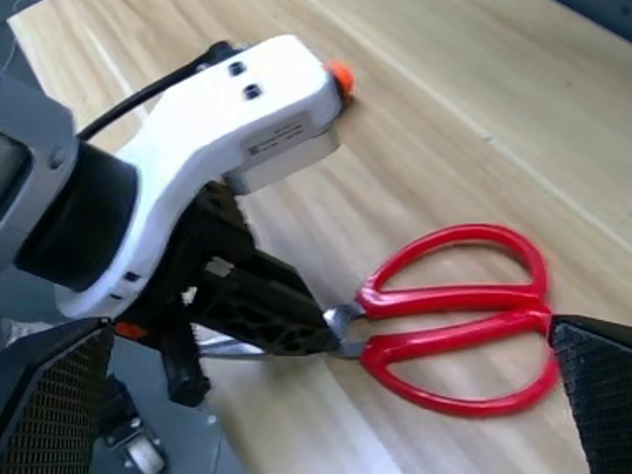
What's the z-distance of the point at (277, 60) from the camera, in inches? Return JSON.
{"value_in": 8.0}
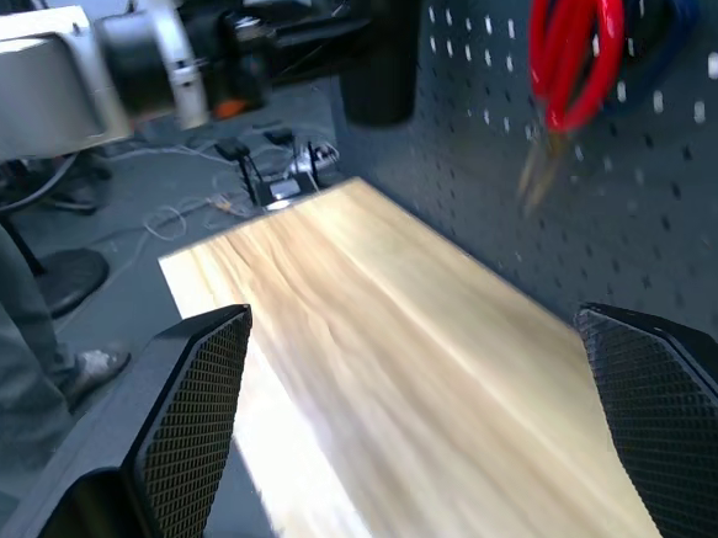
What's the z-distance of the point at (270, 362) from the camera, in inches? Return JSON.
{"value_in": 17.2}
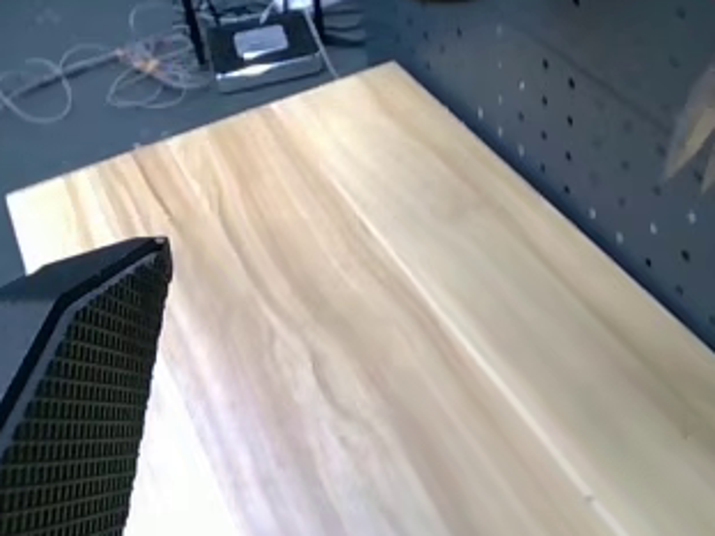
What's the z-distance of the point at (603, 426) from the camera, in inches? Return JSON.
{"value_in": 16.1}
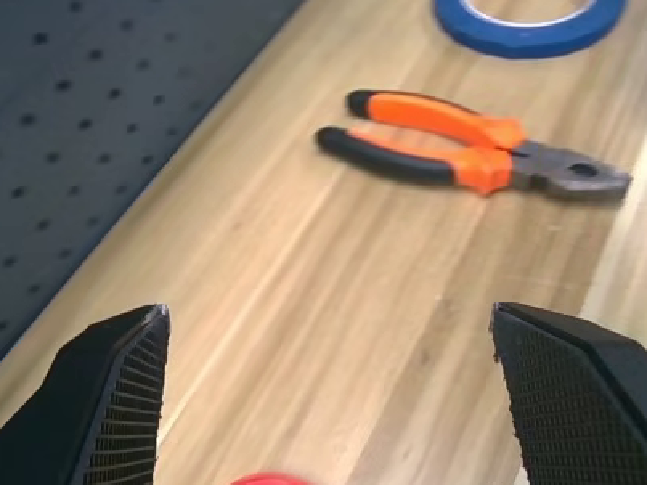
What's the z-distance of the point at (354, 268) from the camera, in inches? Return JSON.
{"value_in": 11.9}
